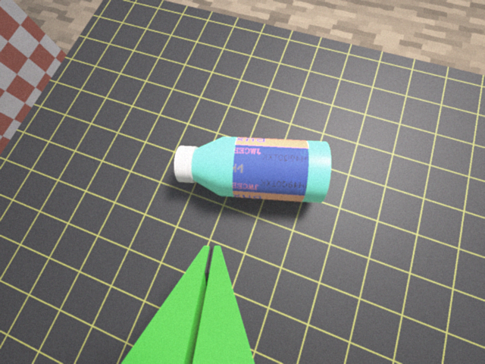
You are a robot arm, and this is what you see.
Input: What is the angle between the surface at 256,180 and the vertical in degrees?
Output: 51 deg
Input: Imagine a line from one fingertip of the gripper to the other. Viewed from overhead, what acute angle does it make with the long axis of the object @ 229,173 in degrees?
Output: 4 deg
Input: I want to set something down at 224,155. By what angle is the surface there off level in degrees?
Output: 1 deg
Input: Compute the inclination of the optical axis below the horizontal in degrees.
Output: 74 deg
